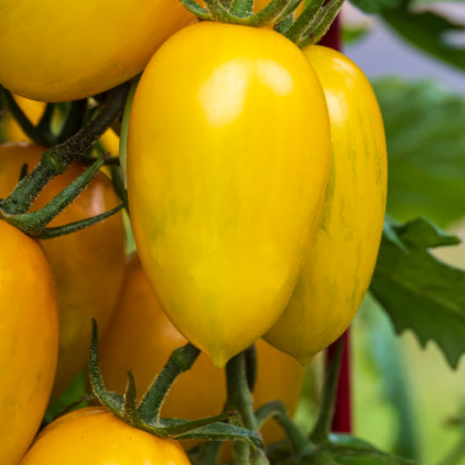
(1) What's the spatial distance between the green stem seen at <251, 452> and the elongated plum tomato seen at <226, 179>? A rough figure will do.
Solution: It's about 7 centimetres.
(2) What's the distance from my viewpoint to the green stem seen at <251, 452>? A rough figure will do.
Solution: It's roughly 37 centimetres from the lens.
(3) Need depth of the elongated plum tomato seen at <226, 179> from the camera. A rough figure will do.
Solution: Roughly 32 centimetres.
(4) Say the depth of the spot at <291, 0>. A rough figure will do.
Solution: The depth is 34 centimetres.
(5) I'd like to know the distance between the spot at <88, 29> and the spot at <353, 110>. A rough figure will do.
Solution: roughly 5 centimetres
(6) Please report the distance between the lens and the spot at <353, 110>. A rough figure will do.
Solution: Roughly 35 centimetres.
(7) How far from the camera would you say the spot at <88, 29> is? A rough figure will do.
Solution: Close to 34 centimetres.
